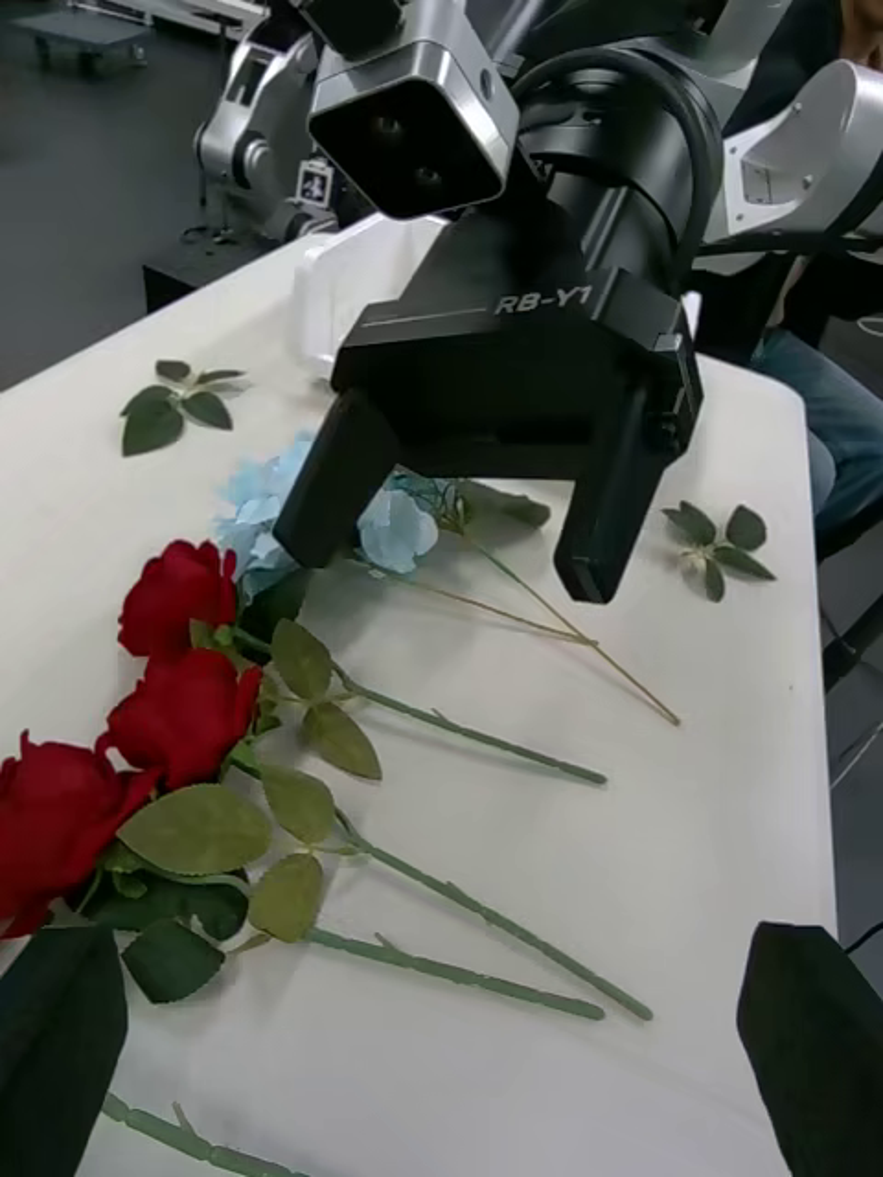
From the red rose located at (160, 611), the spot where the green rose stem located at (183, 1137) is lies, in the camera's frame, 5.6 centimeters right, 20.3 centimeters down and 12.5 centimeters back.
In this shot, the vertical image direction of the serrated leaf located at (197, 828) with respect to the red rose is down.
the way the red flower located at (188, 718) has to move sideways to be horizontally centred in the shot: right.
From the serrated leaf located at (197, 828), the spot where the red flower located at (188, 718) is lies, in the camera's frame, 0.8 centimeters left, 5.1 centimeters up and 1.1 centimeters forward.
